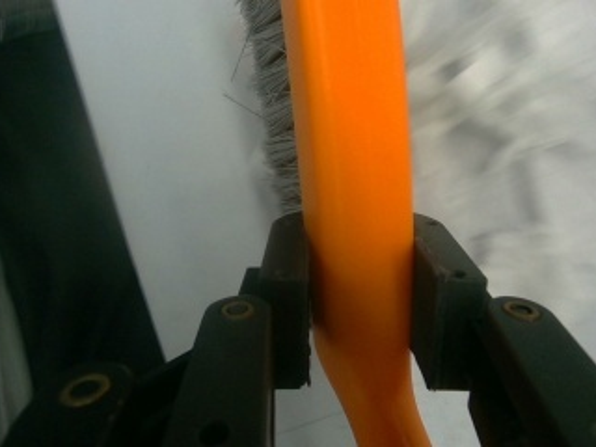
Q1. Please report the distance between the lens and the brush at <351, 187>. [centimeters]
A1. 8.2 cm

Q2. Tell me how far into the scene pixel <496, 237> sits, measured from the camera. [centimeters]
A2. 17.6 cm

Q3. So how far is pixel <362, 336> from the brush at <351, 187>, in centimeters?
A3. 3.3 cm

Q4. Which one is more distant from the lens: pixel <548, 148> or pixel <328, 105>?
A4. pixel <548, 148>

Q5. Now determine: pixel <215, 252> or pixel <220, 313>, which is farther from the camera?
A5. pixel <215, 252>

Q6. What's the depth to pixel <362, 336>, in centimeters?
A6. 8.8 cm

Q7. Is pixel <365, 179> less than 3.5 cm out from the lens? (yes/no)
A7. no

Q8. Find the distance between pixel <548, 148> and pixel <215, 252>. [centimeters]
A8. 16.0 cm

